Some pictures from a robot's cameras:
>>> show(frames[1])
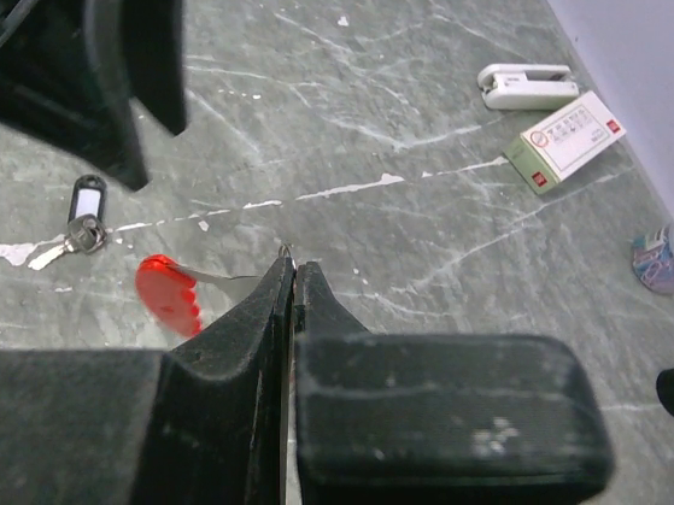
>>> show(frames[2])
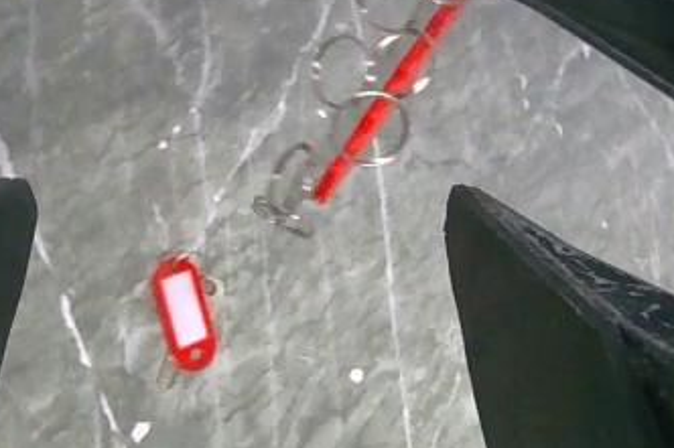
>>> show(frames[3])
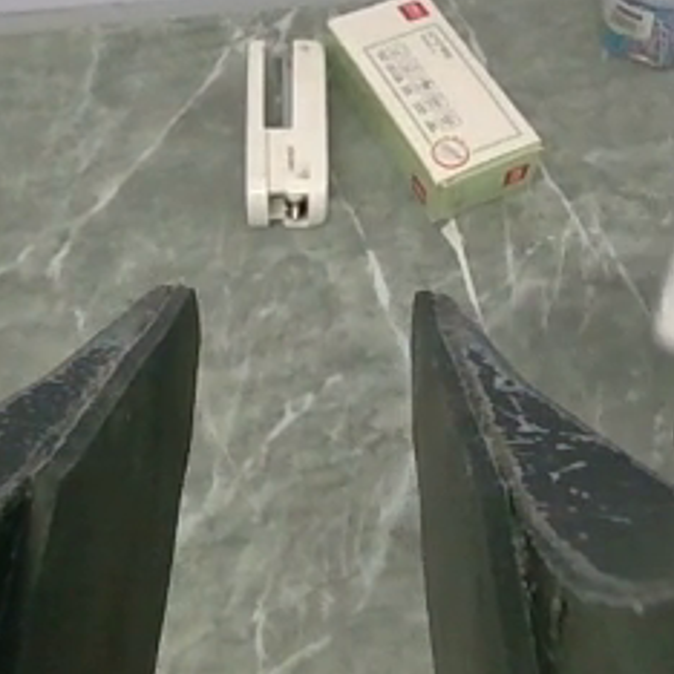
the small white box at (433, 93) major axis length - 116 millimeters.
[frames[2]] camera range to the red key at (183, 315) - 340 millimeters.
